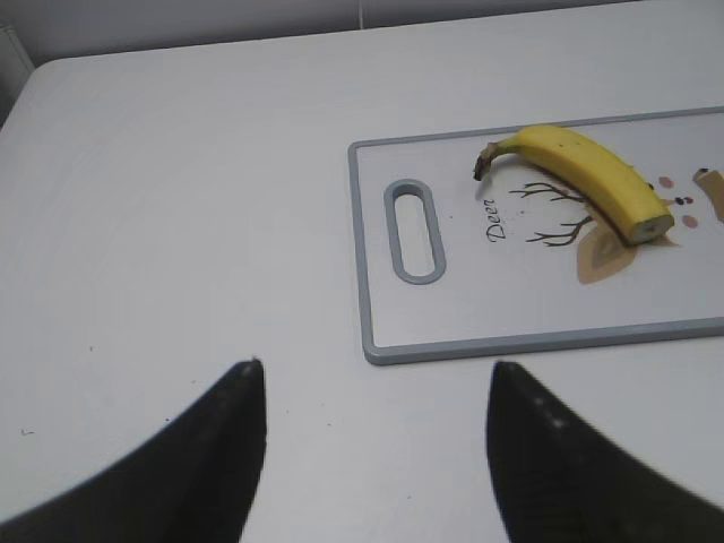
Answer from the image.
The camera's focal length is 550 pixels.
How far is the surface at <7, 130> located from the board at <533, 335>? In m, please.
Approx. 0.547 metres.

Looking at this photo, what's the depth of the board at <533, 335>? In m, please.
Approx. 0.374 metres.

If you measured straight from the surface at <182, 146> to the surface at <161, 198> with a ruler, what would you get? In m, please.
Approx. 0.071 metres.

